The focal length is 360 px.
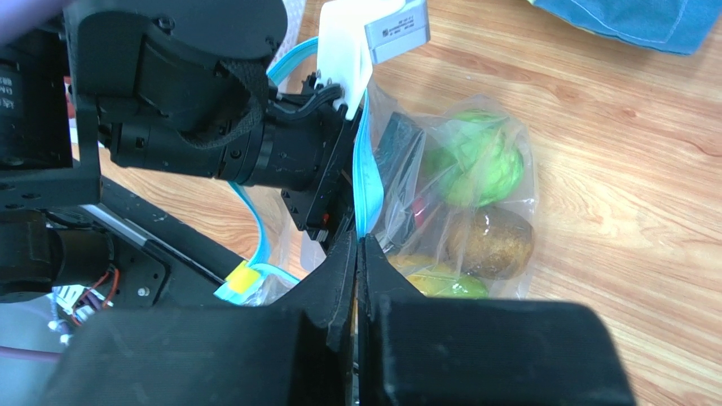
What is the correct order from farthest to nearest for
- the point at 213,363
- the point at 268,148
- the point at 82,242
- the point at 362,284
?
the point at 82,242 > the point at 268,148 > the point at 362,284 > the point at 213,363

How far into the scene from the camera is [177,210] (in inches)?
16.47

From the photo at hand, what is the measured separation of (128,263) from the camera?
41.6 centimetres

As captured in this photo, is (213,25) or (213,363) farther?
(213,25)

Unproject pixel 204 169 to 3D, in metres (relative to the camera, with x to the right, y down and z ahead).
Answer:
(-0.081, -0.017, 0.194)

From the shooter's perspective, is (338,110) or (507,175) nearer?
(338,110)

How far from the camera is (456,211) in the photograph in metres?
0.290

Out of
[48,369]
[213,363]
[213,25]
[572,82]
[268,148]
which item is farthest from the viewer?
[48,369]

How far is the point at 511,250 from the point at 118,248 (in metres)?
0.426

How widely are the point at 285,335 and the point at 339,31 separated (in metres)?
0.201

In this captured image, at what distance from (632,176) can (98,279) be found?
538mm

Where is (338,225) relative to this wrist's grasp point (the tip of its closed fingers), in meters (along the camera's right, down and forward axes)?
(-0.011, -0.002, 0.083)

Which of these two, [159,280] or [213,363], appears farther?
[159,280]

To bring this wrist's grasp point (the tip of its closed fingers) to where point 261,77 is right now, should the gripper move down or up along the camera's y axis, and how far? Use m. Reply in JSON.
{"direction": "up", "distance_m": 0.066}

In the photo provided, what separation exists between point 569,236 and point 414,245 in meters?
0.130

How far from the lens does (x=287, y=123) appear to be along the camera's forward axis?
0.205 meters

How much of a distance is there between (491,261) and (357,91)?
182mm

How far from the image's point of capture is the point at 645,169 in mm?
284

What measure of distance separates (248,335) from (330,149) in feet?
0.612

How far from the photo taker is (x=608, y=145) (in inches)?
11.58

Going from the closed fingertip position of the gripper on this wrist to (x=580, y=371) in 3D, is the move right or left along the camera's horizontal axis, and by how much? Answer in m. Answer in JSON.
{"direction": "right", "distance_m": 0.019}

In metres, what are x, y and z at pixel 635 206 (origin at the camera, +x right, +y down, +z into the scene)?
(0.220, 0.003, 0.283)

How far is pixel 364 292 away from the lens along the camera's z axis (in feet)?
0.293

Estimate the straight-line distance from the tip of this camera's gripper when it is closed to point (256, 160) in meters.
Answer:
0.085

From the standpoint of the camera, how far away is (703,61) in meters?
0.282

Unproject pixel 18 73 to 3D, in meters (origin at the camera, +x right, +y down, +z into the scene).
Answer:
(-0.133, -0.051, 0.143)

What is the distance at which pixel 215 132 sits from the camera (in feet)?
0.553
